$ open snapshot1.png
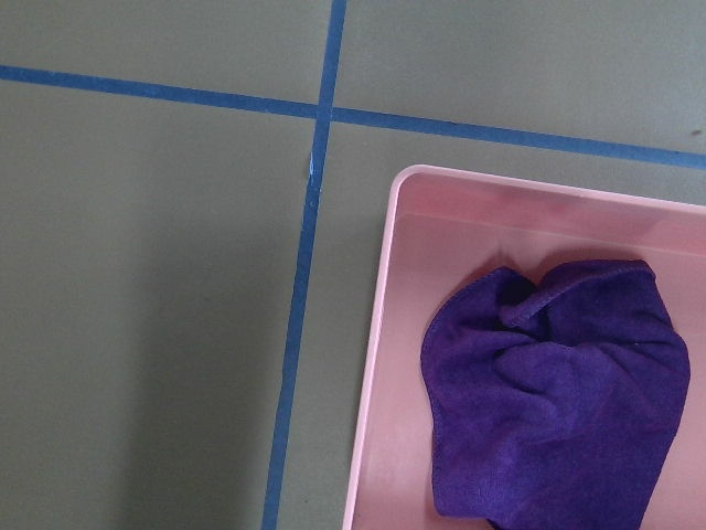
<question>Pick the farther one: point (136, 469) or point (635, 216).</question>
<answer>point (136, 469)</answer>
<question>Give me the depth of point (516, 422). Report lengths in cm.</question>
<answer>31.3</answer>
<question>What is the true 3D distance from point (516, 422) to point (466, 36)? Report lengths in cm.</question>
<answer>26.2</answer>
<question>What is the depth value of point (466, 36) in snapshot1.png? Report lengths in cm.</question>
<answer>35.9</answer>
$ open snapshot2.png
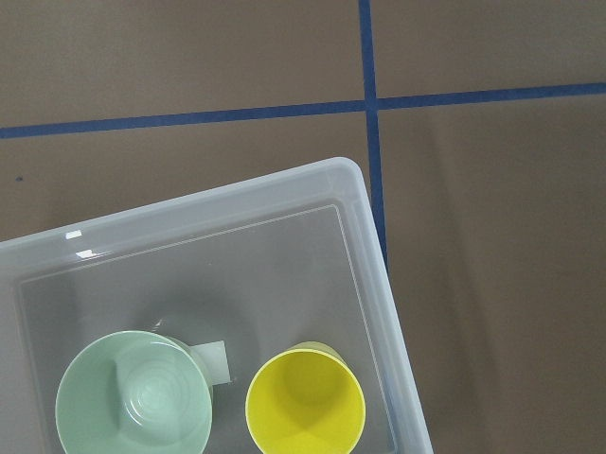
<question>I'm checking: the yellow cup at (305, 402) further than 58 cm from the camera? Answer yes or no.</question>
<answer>No</answer>
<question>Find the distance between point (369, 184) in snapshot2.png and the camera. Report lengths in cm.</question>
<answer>37.3</answer>
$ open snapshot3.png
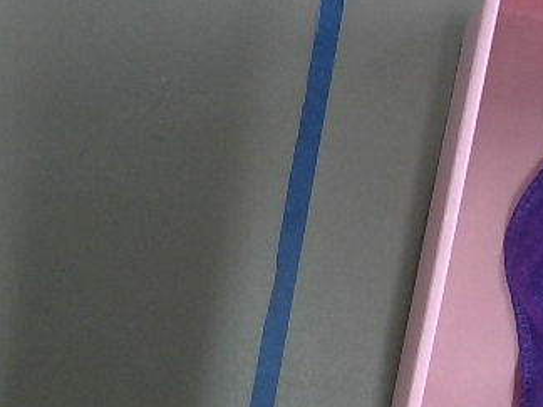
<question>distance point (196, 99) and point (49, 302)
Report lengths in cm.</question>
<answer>10.7</answer>
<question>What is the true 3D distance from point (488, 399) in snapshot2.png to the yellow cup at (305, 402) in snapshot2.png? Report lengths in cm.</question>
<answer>14.8</answer>
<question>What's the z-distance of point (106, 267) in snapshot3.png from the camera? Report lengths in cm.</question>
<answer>34.2</answer>
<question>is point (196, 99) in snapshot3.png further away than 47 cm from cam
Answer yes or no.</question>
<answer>No</answer>
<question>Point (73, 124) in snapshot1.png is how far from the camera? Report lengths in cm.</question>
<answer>35.6</answer>
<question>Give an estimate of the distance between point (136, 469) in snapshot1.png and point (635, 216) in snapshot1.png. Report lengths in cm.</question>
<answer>35.5</answer>
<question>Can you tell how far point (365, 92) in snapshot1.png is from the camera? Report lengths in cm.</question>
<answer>35.8</answer>
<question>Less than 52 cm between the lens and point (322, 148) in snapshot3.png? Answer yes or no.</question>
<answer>Yes</answer>
